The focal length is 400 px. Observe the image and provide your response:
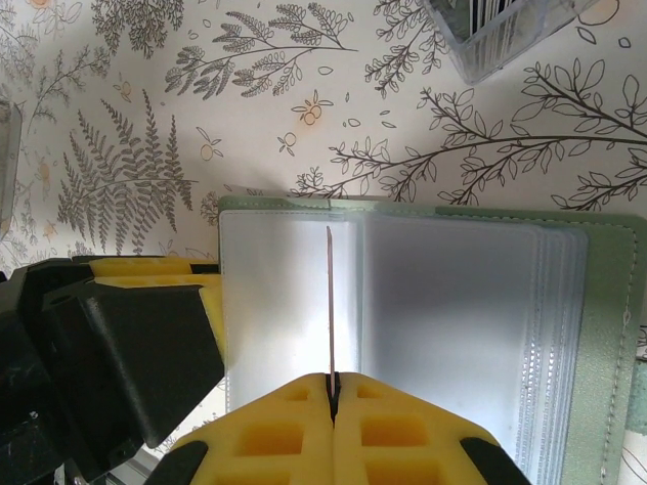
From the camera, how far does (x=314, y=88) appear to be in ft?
0.51

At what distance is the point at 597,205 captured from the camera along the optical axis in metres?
0.11

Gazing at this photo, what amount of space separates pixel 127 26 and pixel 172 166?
80 millimetres

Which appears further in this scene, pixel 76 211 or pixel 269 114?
pixel 76 211

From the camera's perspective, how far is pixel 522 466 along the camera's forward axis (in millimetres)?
133

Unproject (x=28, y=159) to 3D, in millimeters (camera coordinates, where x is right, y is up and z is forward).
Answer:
(-229, 65, 308)

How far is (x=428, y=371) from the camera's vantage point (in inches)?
5.62

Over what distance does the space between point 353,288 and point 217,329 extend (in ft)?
0.18

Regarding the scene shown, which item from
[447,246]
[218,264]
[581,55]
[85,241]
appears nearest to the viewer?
[581,55]

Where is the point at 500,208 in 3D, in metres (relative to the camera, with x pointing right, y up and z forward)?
(0.056, 0.011, 0.126)

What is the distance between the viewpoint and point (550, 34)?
0.362 feet

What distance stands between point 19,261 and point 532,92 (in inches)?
16.18

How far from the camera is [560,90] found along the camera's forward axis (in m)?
0.11

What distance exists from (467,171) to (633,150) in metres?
0.04

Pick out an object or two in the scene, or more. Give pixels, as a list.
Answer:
- red card [331, 303]

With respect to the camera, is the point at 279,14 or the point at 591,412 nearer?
the point at 591,412

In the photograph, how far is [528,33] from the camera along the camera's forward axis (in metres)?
0.11

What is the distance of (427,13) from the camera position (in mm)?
128
